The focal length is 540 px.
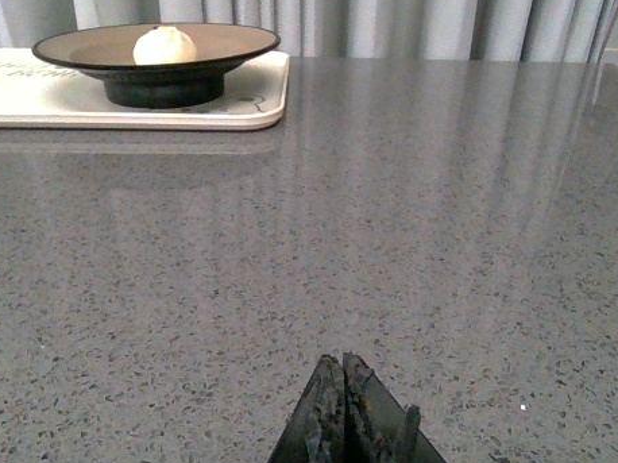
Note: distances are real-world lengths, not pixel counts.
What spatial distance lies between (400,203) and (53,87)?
40.4 centimetres

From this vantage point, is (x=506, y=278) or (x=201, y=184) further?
(x=201, y=184)

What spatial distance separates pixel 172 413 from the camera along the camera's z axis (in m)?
0.18

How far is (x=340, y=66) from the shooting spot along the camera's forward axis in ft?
2.20

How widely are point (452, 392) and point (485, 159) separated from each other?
9.51 inches

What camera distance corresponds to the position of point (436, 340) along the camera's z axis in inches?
8.47

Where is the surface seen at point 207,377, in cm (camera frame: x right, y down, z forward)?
(-3.7, 5.3, 19.4)

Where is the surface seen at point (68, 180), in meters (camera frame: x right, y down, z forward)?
(-0.160, -0.034, 0.350)

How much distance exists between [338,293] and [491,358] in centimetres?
7.0

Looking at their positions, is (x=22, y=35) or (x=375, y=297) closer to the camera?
(x=375, y=297)

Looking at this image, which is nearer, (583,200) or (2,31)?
(583,200)

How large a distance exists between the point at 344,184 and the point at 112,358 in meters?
0.20

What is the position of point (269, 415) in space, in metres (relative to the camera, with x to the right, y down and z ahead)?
(-0.013, 0.062, 0.178)

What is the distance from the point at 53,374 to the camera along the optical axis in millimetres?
192

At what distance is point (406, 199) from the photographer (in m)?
0.33

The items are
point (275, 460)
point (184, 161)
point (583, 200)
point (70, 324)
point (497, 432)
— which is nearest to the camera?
point (275, 460)

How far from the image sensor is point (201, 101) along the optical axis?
0.49 metres

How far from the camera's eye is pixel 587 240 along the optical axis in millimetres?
291

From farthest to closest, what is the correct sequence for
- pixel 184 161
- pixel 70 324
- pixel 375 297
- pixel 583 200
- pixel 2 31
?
pixel 2 31, pixel 184 161, pixel 583 200, pixel 375 297, pixel 70 324

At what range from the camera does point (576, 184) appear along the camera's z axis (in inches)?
14.11

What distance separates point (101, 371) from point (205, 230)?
0.11m

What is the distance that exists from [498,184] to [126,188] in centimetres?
24.1

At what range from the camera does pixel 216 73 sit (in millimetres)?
467
